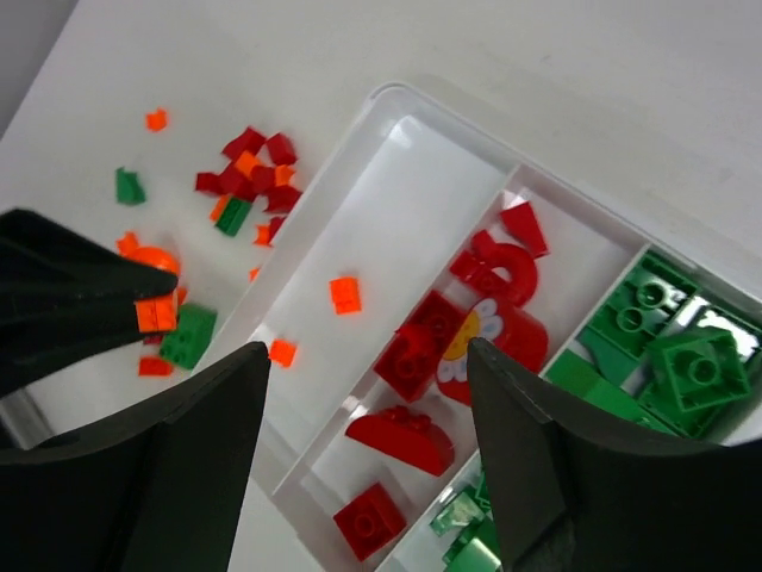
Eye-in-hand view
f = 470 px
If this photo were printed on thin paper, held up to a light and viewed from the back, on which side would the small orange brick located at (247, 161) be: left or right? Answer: Right
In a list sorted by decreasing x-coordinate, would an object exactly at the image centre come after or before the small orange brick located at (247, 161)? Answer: Before
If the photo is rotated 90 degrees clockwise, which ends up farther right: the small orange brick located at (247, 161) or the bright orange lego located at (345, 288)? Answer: The small orange brick
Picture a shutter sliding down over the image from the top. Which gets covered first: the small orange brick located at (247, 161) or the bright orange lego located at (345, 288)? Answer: The small orange brick
